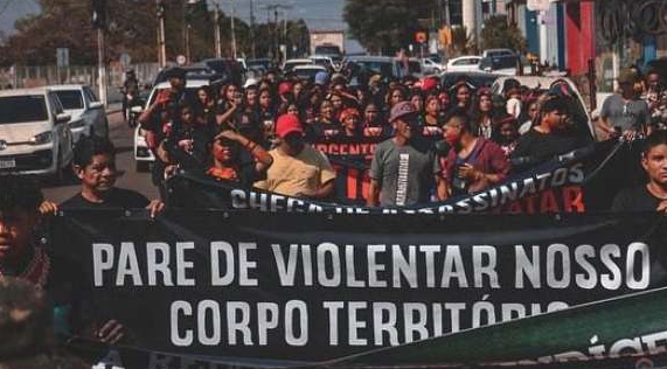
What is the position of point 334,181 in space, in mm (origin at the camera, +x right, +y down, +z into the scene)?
(9, -21, 10829)

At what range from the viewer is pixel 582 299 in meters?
6.34

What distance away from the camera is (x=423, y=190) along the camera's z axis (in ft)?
36.0

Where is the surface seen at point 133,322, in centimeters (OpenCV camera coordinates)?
(-87, 60, 640)

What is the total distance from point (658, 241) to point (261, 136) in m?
5.68

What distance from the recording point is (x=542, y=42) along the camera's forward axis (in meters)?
67.0

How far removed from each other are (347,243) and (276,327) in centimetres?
48

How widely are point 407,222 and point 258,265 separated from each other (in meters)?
0.67

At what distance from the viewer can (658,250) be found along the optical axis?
6.41 metres

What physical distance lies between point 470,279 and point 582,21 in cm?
4581

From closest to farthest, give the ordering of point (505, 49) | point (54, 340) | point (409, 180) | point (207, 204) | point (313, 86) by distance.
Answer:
1. point (54, 340)
2. point (207, 204)
3. point (409, 180)
4. point (313, 86)
5. point (505, 49)

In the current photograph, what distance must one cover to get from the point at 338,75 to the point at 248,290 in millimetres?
20794

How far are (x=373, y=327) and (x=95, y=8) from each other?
177 feet

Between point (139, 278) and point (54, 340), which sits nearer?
point (54, 340)

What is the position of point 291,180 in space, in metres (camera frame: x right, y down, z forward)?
(-0.30, -0.03, 10.46)

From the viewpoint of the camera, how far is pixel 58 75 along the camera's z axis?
258 feet

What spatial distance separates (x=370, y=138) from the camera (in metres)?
15.8

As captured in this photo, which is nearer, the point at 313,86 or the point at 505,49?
the point at 313,86

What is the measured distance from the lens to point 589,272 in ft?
20.9

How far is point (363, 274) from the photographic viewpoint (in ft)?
20.9

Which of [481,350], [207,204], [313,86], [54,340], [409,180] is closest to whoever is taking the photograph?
[54,340]

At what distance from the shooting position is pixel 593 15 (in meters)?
45.9
